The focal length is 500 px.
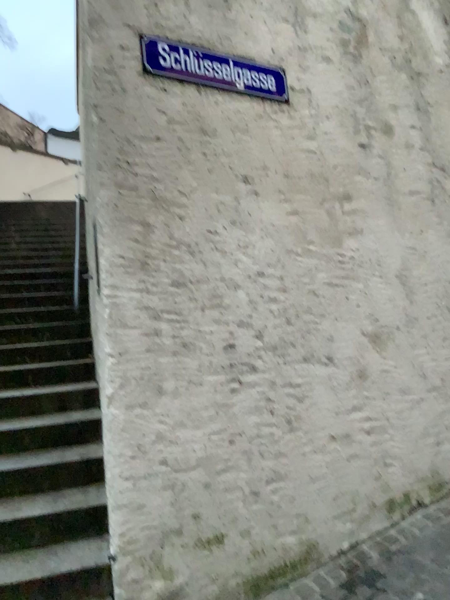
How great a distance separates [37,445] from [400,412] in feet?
7.28

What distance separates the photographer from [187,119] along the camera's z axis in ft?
8.38

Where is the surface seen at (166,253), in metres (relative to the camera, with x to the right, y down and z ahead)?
(-0.27, -0.19, 2.36)

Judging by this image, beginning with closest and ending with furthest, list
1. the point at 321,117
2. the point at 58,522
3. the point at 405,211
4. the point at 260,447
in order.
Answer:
the point at 260,447 < the point at 58,522 < the point at 321,117 < the point at 405,211

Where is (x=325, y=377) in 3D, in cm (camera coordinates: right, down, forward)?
(55, 45, 269)

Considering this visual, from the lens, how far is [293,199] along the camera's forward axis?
2811mm

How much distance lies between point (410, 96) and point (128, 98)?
2.19 meters

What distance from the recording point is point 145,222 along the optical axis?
231cm

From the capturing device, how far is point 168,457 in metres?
2.17

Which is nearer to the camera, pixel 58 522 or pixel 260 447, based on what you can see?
pixel 260 447

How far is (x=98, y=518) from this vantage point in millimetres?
2668

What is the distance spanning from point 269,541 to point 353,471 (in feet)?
2.05

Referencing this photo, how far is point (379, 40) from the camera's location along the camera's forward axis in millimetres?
3490

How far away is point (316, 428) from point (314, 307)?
0.65m

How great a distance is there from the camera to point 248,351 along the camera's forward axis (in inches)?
97.5

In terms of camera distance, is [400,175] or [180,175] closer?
[180,175]

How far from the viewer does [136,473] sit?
209 cm

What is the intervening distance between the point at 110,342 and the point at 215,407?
59cm

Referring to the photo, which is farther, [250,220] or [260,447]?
[250,220]

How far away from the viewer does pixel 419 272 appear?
10.6 feet

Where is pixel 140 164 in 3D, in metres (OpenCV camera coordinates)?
(-0.39, -0.61, 2.35)

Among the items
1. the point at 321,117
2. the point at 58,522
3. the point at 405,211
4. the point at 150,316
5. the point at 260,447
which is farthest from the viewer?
the point at 405,211

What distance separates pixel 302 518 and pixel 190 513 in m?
0.62
